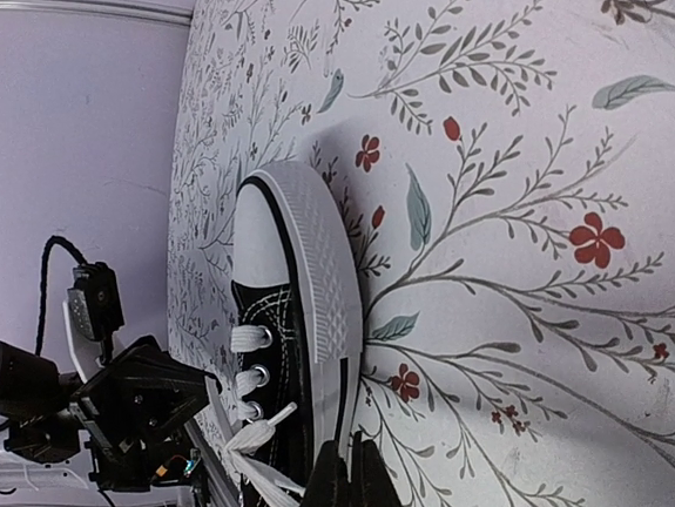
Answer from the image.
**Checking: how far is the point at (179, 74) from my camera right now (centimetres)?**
Looks like 69.9 cm.

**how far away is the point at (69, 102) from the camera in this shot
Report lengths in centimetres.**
It's roughly 59.3 cm from the lens.

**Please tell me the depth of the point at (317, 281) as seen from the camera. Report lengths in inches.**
That's 6.0 in.

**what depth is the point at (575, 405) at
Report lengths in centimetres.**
Depth: 8.7 cm.

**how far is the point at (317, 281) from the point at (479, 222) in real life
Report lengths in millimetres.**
I'd say 65 mm.

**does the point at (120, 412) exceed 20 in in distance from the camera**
Nope.

